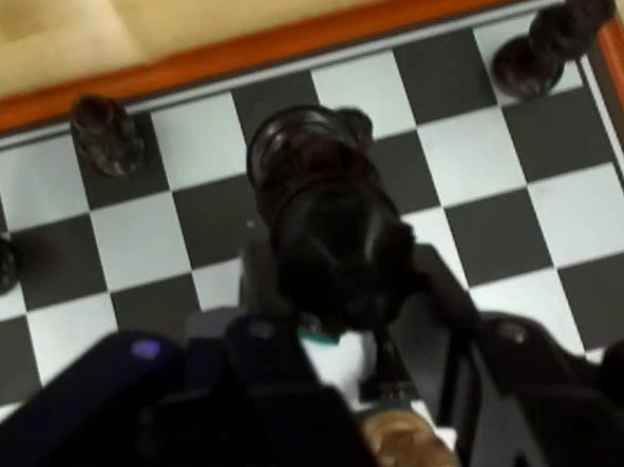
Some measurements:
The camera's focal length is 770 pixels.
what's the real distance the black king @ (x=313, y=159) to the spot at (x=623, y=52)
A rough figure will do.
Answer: 25 centimetres.
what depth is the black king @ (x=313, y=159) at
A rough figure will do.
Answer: 19 centimetres.
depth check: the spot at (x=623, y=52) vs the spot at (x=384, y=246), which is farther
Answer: The spot at (x=623, y=52).
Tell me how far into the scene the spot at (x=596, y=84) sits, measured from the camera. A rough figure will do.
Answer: 38 centimetres.
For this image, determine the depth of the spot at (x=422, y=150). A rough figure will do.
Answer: 37 centimetres.
